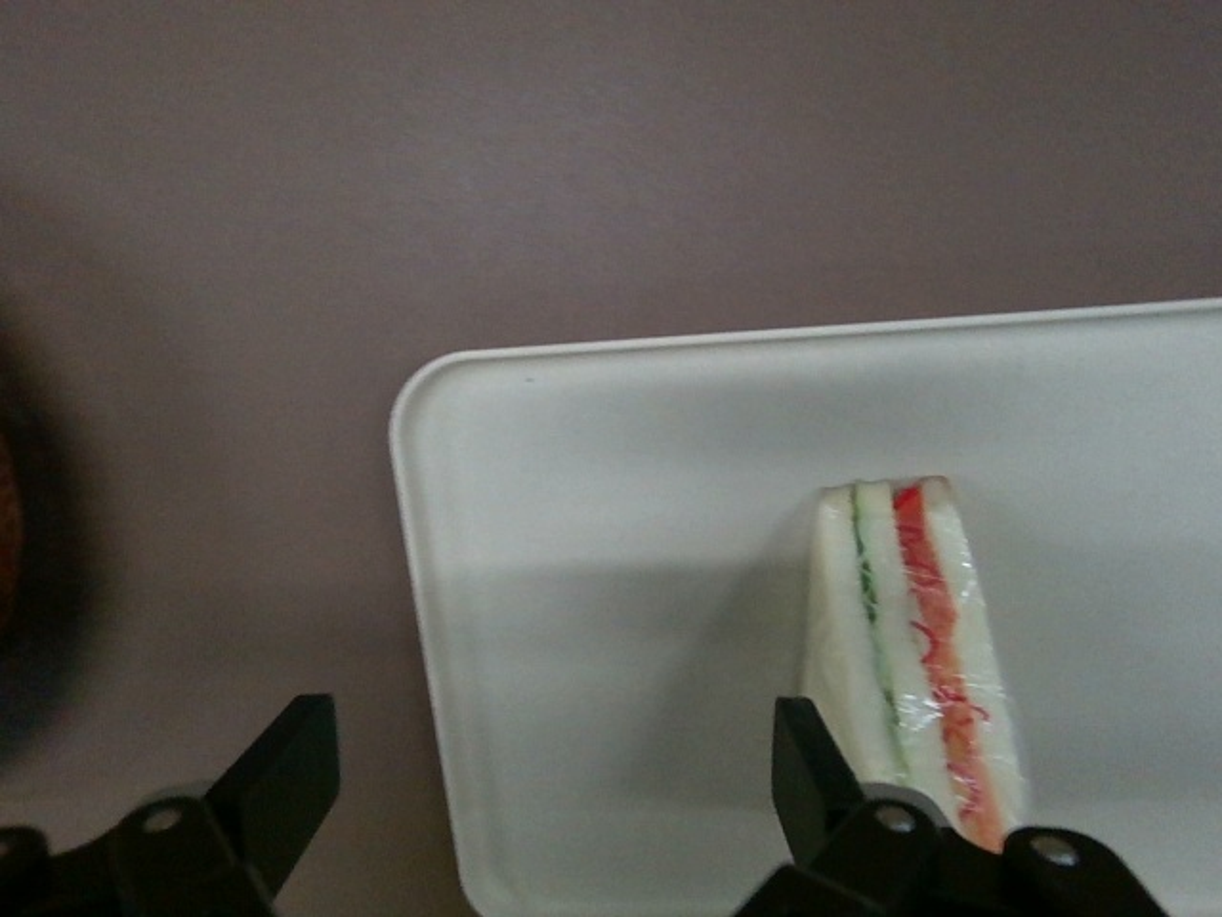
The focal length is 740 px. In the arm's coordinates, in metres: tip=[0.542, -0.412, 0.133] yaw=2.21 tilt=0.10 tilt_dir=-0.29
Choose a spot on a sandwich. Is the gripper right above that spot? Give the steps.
Sandwich: pixel (915, 660)
Spot straight below the gripper: (610, 525)
Error right in the picture: about 0.103 m
Error up in the picture: about -0.027 m
Picture right, in the arm's axes = (cos(yaw), sin(yaw)) = (cos(2.21), sin(2.21)) = (-0.597, 0.803)
Picture up, in the arm's axes = (-sin(yaw), cos(yaw)) = (-0.803, -0.597)
Move = error right * picture right + error up * picture up = 0.103 * (-0.597, 0.803) + (-0.027) * (-0.803, -0.597) = (-0.040, 0.099) m
New position = tip + move = (0.542, -0.412) + (-0.040, 0.099) = (0.502, -0.313) m
Distance to move = sqrt((-0.040)^2 + 0.099^2) = 0.107 m
Lined up (within 0.02 m)? 0.107 >= 0.02, so no
